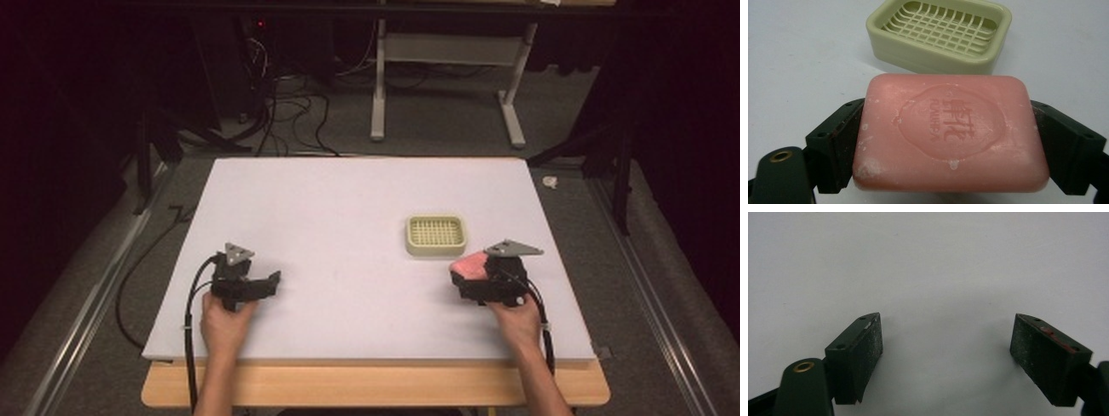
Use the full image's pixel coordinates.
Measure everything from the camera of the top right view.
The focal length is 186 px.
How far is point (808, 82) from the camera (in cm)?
17.5
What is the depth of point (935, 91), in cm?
8.3
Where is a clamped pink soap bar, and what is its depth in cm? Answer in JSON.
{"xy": [948, 131], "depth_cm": 7.3}
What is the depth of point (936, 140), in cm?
7.1
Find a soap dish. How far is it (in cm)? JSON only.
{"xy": [939, 34], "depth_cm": 17.9}
